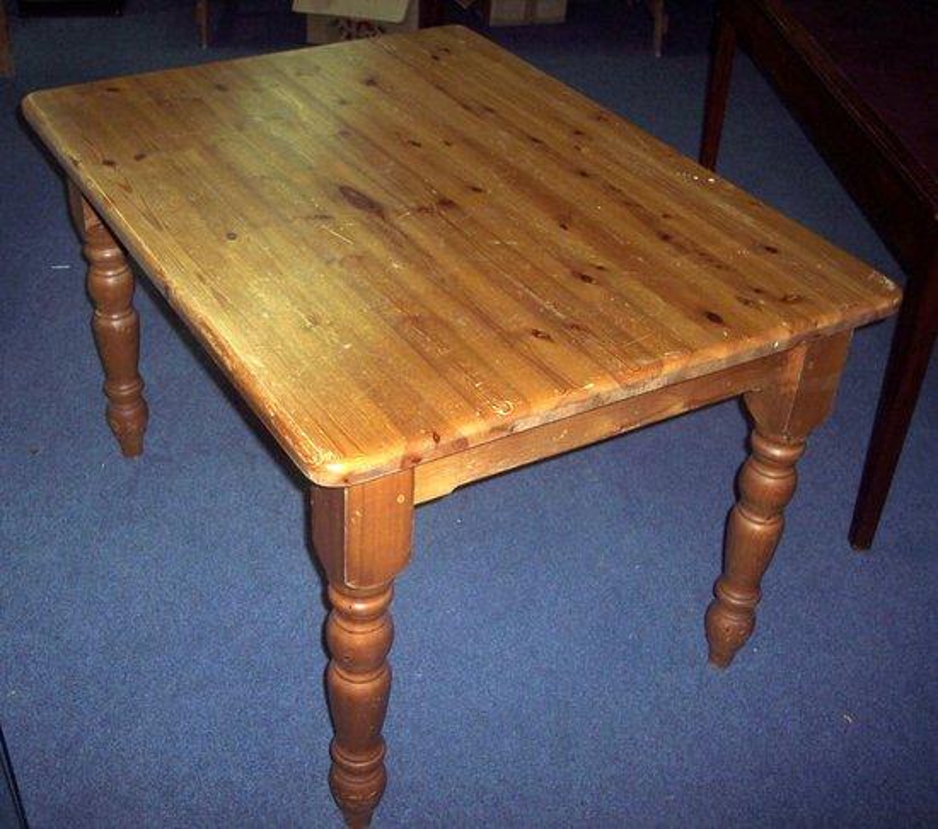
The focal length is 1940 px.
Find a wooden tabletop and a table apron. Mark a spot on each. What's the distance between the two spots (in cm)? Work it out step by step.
Wooden tabletop: at (434, 246), depth ≈ 303.5 cm
Table apron: at (592, 425), depth ≈ 284.1 cm
Offset across the image ≈ 36.5 cm
Depth offset = 303.5 - 284.1 = 19.4 cm
Straight-line distance = sqrt(offset across the image^2 + depth offset^2) = sqrt(36.5^2 + 19.4^2) = 41.3 cm
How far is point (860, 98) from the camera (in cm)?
367.7
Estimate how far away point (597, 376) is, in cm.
273.3
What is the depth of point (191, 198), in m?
3.125
